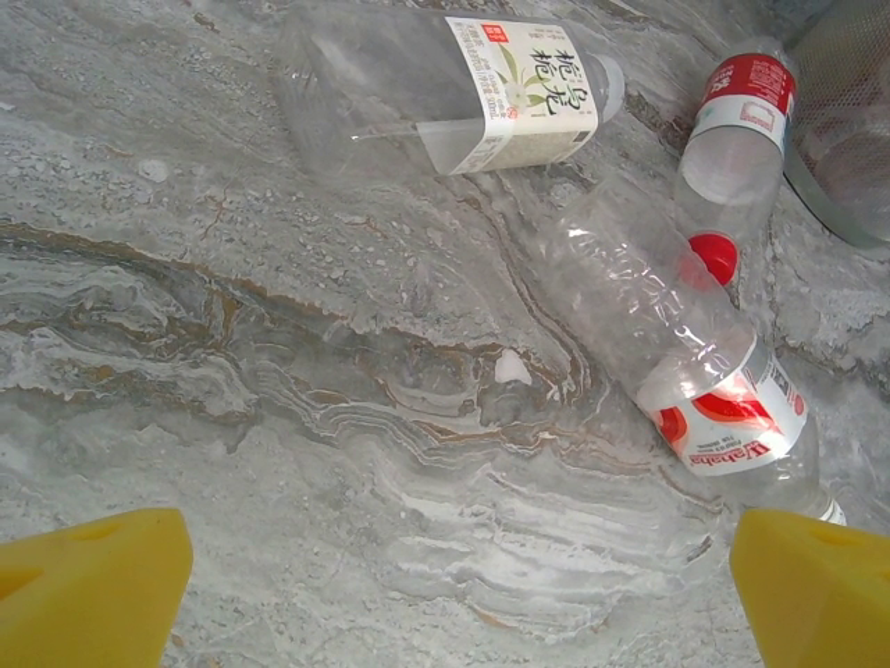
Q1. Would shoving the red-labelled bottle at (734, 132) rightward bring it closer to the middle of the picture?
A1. no

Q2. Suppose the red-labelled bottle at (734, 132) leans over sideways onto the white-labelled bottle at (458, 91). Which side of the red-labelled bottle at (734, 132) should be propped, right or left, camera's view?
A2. left

